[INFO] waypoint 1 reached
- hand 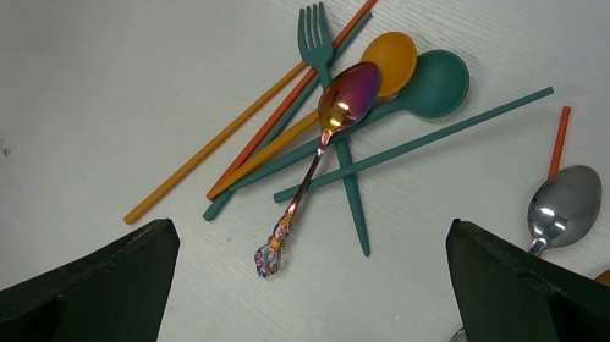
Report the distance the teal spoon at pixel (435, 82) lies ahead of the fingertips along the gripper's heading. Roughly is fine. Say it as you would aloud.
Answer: Fifteen centimetres.
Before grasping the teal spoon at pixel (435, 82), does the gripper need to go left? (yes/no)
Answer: No.
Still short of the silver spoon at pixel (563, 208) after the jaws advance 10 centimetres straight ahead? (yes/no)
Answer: No.
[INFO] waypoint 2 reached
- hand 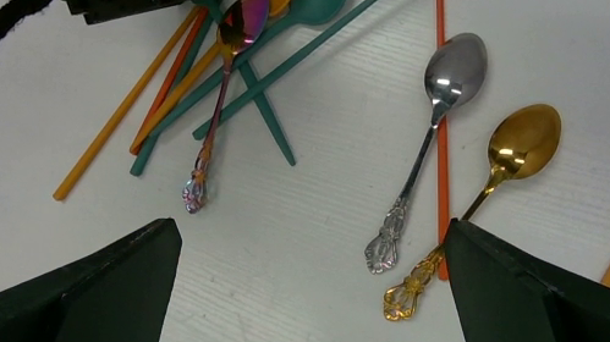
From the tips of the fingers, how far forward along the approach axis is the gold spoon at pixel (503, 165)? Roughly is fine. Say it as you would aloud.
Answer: Ten centimetres.
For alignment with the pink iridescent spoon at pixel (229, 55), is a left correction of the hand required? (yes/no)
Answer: Yes.
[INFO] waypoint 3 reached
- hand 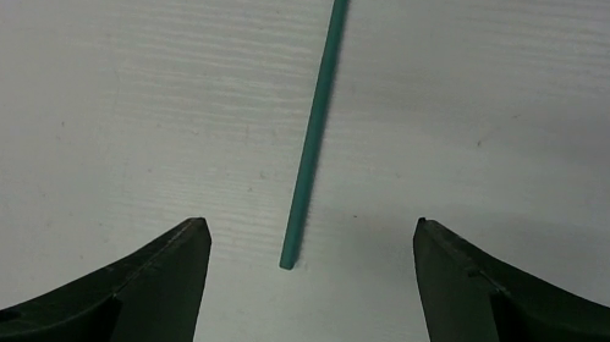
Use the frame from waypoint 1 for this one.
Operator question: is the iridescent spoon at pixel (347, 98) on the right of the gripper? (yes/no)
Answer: Yes.
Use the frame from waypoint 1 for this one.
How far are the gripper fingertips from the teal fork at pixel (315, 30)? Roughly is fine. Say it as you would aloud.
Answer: Twenty-one centimetres.
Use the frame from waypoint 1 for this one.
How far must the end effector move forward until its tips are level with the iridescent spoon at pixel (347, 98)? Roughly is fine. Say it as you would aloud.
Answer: Fifteen centimetres.
